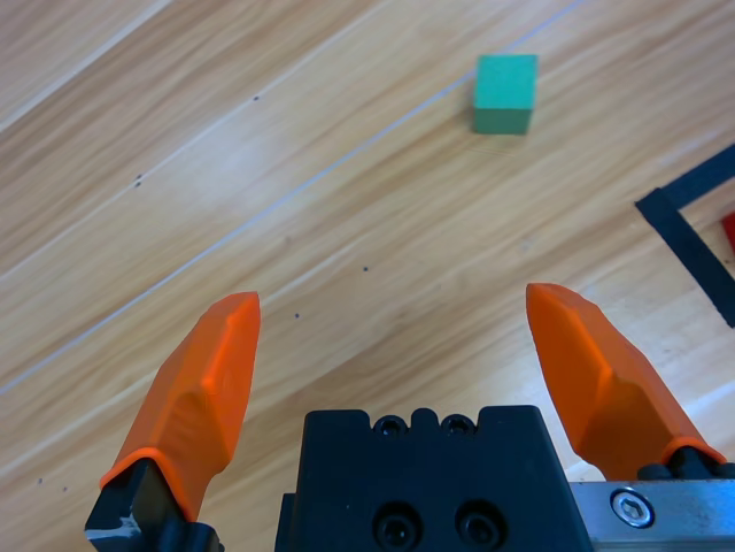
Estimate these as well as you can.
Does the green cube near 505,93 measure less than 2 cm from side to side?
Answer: No.
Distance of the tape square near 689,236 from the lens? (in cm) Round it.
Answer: 31
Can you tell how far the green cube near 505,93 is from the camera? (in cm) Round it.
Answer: 31
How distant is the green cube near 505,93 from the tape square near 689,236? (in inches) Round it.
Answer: 6
